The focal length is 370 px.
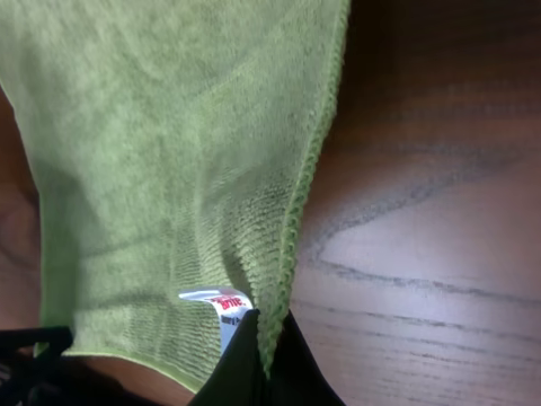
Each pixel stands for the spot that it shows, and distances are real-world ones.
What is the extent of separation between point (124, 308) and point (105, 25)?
0.189 m

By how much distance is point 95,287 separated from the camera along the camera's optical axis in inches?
11.05

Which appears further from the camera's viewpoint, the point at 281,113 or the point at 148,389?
the point at 148,389

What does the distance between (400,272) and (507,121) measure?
79mm

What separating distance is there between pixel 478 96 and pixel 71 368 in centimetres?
46.2

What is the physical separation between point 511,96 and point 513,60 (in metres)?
0.012

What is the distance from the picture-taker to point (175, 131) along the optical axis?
0.214m

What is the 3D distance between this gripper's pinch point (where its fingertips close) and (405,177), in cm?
10.1

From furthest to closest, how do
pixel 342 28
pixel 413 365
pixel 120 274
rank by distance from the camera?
pixel 120 274
pixel 413 365
pixel 342 28

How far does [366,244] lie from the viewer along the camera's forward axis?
180mm

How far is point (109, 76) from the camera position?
23.2 cm

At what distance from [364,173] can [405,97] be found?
3.7 centimetres

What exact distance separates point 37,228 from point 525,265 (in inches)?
15.08

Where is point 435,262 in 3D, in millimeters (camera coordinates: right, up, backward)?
(75, -27, -166)

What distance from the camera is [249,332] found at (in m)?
0.078

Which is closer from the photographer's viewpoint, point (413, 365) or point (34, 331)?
point (413, 365)

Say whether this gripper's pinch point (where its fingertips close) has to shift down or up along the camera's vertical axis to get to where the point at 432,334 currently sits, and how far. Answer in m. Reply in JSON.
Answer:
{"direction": "down", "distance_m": 0.029}

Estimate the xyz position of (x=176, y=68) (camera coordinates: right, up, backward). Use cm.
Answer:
(-5.2, 7.5, -20.1)

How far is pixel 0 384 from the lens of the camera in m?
0.254

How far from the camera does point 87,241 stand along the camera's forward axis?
0.290 metres

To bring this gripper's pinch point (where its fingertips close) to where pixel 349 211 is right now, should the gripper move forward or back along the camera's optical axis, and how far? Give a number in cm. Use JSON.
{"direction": "forward", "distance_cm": 8.5}

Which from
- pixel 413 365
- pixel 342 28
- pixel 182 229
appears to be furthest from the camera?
pixel 182 229

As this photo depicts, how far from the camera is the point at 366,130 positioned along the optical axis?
16.3 cm

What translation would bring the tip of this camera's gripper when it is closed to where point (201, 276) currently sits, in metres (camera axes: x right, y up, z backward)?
(-0.037, -0.007, -0.108)

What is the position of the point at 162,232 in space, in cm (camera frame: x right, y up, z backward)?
(-7.0, -1.9, -23.6)

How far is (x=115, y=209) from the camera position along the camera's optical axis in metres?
0.262

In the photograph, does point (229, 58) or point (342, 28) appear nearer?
point (342, 28)
